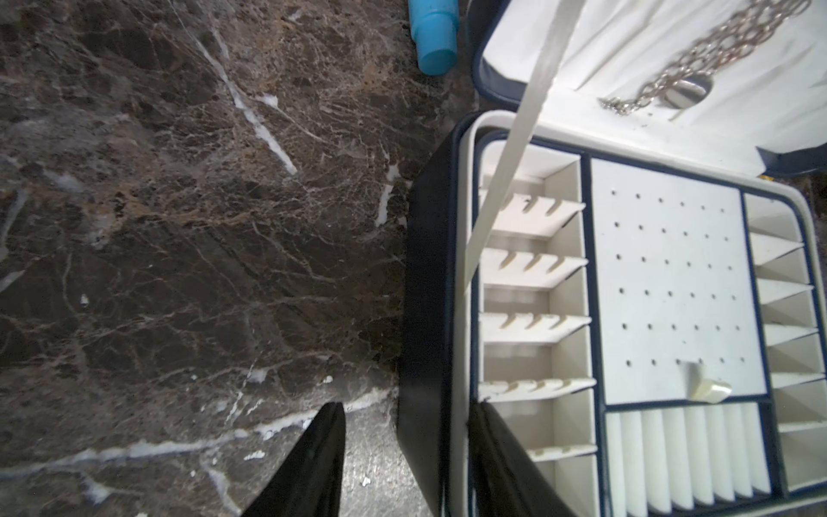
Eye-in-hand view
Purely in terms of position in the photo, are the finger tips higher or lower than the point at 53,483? Higher.
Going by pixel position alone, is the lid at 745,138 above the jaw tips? Yes.
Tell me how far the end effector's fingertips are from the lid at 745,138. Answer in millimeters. 240 millimeters.
